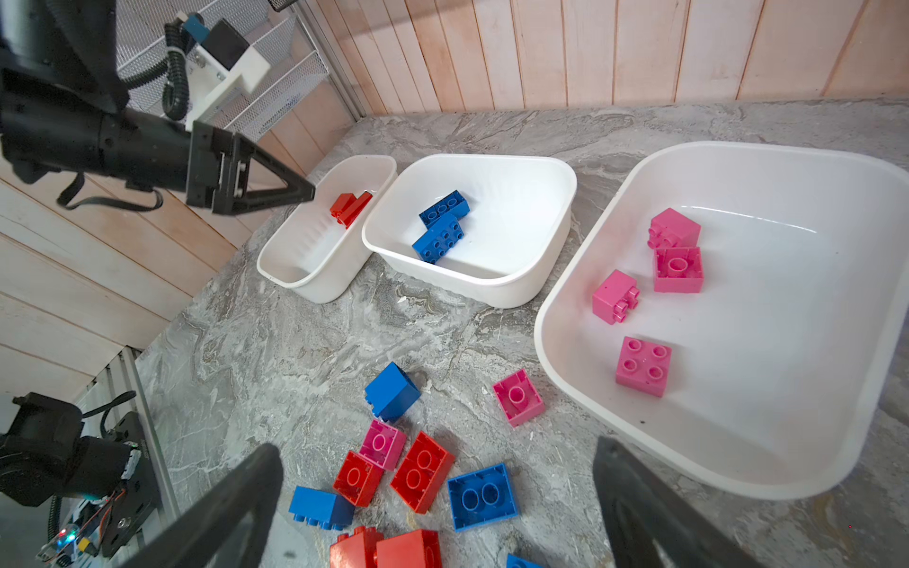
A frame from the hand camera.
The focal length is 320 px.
Prompt: From the camera's view, is it false that the pink brick @ (642,371) is to the right of the gripper?
Response: no

Prompt: Suppose the frame were flipped horizontally; would the blue brick @ (481,493) then be rightward of the pink brick @ (642,371)?
Response: yes

Prompt: Treating the image as a 2D array with row 0 at the bottom, is the blue brick @ (481,493) in a lower-numbered row than the pink brick @ (642,371)?
Response: yes

